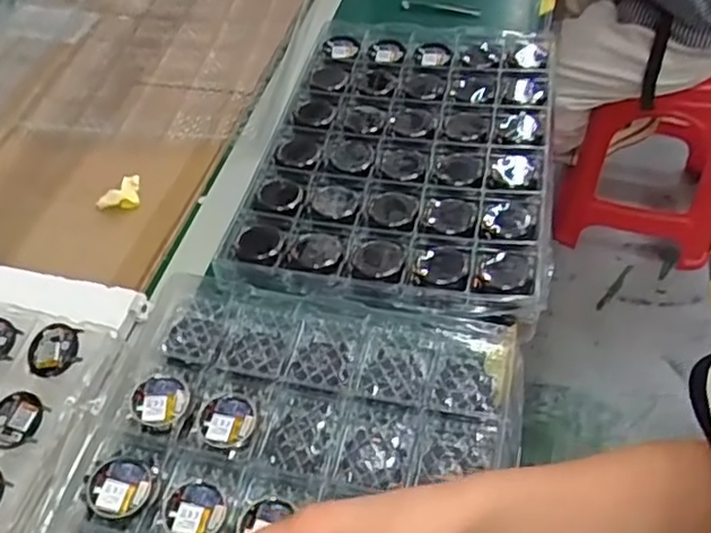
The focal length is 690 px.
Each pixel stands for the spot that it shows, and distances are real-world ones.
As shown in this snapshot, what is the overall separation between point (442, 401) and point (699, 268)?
1.243 meters

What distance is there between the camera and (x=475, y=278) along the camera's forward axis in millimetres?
623

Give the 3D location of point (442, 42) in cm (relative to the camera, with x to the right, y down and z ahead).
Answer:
(11.0, -28.1, 87.2)

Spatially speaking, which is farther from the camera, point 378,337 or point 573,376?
point 573,376

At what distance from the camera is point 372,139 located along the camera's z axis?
76.5 centimetres

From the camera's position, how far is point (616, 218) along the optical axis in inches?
59.03

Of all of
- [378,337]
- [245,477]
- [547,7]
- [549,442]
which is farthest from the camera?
[549,442]

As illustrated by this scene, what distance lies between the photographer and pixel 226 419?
0.533 meters

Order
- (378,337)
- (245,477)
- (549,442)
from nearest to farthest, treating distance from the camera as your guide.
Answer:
1. (245,477)
2. (378,337)
3. (549,442)

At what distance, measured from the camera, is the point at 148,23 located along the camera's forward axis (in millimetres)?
978

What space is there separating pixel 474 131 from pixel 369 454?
1.273ft

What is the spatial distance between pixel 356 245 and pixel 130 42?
525 millimetres

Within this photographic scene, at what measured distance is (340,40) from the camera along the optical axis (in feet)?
2.924

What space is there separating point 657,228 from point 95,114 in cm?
115.1

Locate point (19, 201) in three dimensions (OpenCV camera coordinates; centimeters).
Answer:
(-37.0, -7.2, 76.5)

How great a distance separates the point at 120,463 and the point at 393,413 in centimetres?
20.5

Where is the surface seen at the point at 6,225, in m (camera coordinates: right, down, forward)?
(-0.375, -0.044, 0.745)

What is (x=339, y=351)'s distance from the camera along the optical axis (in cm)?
57.3

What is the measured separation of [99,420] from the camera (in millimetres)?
530

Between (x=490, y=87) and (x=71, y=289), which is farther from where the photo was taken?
(x=490, y=87)

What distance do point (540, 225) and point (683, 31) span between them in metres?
0.743

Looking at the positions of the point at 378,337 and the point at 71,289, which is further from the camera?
the point at 71,289

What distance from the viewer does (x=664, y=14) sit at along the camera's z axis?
1.210 metres
